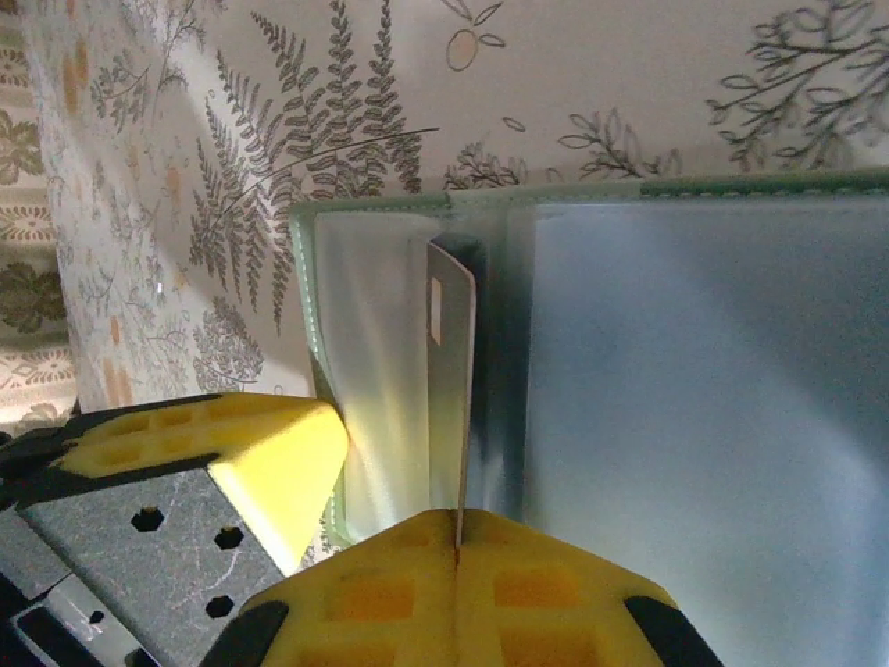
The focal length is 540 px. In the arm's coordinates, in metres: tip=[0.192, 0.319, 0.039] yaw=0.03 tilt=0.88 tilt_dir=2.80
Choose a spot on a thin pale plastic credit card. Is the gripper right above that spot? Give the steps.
Thin pale plastic credit card: at (452, 377)
Going straight down, the gripper lands at: (539, 498)
Error right in the image ≈ -0.018 m
Error up in the image ≈ 0.023 m
Image right, in the arm's axes = (cos(yaw), sin(yaw)) = (cos(0.03), sin(0.03)) = (1.000, 0.030)
Image up, in the arm's axes = (-sin(yaw), cos(yaw)) = (-0.030, 1.000)
Move = error right · image right + error up · image up = -0.018 · (1.000, 0.030) + 0.023 · (-0.030, 1.000) = (-0.019, 0.022) m
Goal = tip + move = (0.192, 0.319) + (-0.019, 0.022) = (0.173, 0.341) m
Distance to move = √((-0.019)² + 0.022²) = 0.029 m
Lined up (within 0.02 m)? 0.029 ≥ 0.02, so no
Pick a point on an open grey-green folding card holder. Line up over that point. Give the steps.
Open grey-green folding card holder: at (695, 418)
Going straight down, the gripper lands at: (539, 498)
Error right in the image ≈ 0.031 m
Error up in the image ≈ 0.023 m
Image right, in the arm's axes = (cos(yaw), sin(yaw)) = (cos(0.03), sin(0.03)) = (1.000, 0.030)
Image up, in the arm's axes = (-sin(yaw), cos(yaw)) = (-0.030, 1.000)
Move = error right · image right + error up · image up = 0.031 · (1.000, 0.030) + 0.023 · (-0.030, 1.000) = (0.030, 0.024) m
Goal = tip + move = (0.192, 0.319) + (0.030, 0.024) = (0.222, 0.343) m
Distance to move = √(0.030² + 0.024²) = 0.038 m
Lined up before the move (within 0.02 m)? 0.038 ≥ 0.02, so no
